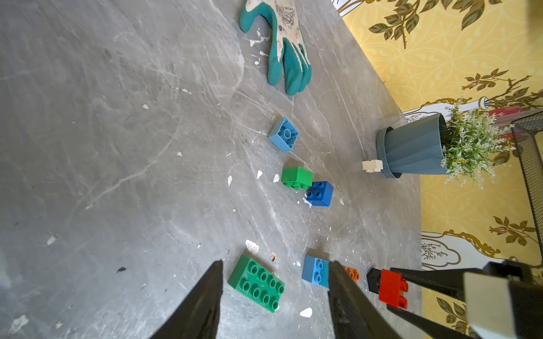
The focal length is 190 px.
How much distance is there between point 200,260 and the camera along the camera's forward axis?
0.631 ft

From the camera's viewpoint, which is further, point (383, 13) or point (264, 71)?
point (383, 13)

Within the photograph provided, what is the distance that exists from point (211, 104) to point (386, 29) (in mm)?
529

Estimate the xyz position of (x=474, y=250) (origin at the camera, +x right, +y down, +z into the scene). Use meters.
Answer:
(0.636, 0.254, 0.597)

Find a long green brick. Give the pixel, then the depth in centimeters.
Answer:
(256, 283), 20.8 centimeters

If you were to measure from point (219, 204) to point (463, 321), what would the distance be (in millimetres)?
814

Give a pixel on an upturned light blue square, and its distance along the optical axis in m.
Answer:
(284, 134), 0.259 m

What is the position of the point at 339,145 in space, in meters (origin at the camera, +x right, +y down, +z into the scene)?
(0.136, -0.036, 0.385)

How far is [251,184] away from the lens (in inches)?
9.48

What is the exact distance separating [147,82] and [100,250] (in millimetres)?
141

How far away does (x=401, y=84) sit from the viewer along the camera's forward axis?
0.626m

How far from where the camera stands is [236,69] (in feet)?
0.807

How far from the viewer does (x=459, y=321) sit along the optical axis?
56.3 cm

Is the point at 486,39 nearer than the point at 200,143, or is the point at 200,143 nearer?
the point at 200,143

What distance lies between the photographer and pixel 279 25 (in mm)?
278

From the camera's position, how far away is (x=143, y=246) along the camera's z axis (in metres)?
0.164

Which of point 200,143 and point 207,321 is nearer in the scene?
point 207,321

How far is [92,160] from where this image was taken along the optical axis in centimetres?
15.0

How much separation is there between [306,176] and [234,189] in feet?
0.330
